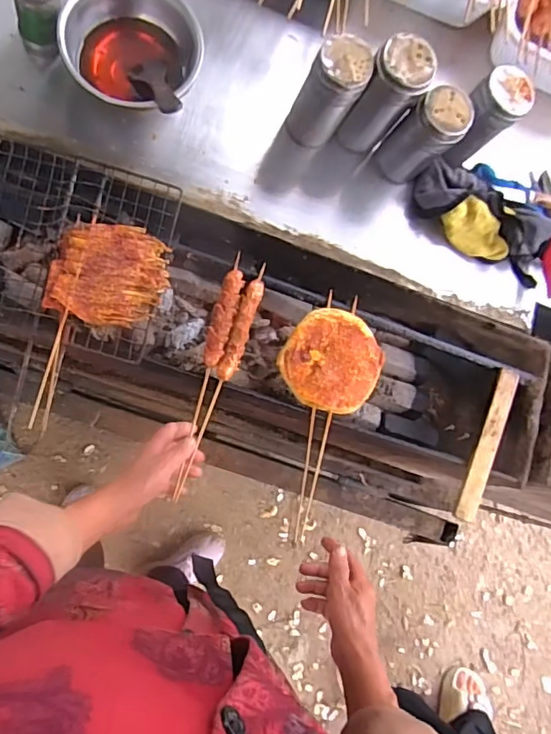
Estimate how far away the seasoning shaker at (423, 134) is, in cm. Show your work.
Edge pixels: (381, 176), (465, 93)
Physical size ~ 14.8 cm
Size in pixels = sqrt((465 - 381)**2 + (176 - 93)**2) = 118 px
Focal length ~ 510 px
Distance from the camera = focal length * physical size / size in pixels = 510 * 14.8 / 118 = 64.0 cm
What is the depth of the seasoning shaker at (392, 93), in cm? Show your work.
Edge pixels: (419, 36), (358, 153)
Physical size ~ 16.0 cm
Size in pixels = sqrt((419 - 358)**2 + (153 - 36)**2) = 132 px
Distance from the camera = focal length * physical size / size in pixels = 510 * 16.0 / 132 = 61.8 cm
